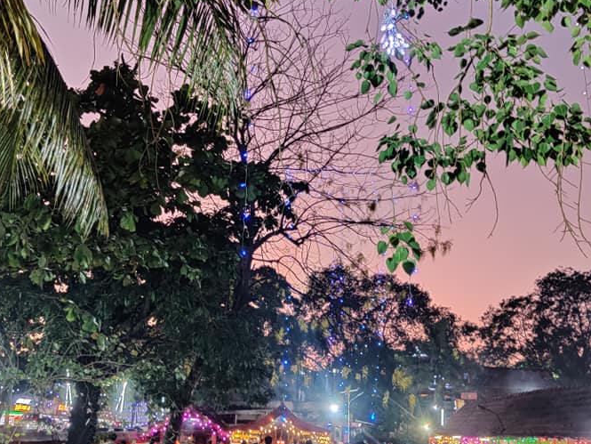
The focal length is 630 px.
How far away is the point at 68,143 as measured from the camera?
18.8 feet

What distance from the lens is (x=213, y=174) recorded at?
9.24 metres

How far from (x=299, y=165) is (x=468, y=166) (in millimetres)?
7600

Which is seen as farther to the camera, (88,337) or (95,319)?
(88,337)

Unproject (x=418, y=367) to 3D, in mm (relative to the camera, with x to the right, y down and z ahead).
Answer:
(8943, 10562, 45429)

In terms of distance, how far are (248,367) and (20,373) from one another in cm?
774

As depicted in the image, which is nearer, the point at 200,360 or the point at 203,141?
the point at 203,141

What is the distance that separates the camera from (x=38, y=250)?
775 centimetres

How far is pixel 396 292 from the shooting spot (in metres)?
20.5

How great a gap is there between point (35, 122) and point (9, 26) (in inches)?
38.8

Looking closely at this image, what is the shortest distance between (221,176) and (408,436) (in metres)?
42.3

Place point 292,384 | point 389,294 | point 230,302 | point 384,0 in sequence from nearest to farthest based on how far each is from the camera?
point 384,0, point 230,302, point 389,294, point 292,384

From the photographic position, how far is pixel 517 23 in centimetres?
435

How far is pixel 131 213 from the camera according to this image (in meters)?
7.90

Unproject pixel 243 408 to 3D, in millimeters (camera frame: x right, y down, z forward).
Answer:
(-3076, 11170, 37464)

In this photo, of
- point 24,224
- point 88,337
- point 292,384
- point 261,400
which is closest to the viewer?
point 24,224

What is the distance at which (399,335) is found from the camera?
36.2 metres

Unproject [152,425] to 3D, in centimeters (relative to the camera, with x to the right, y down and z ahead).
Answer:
(-581, 828, 2553)

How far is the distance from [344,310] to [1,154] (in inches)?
427

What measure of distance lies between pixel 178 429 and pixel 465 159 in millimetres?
16518

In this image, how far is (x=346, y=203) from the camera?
12.3 m

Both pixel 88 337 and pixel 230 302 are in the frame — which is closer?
pixel 88 337

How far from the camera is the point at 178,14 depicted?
5.19 meters
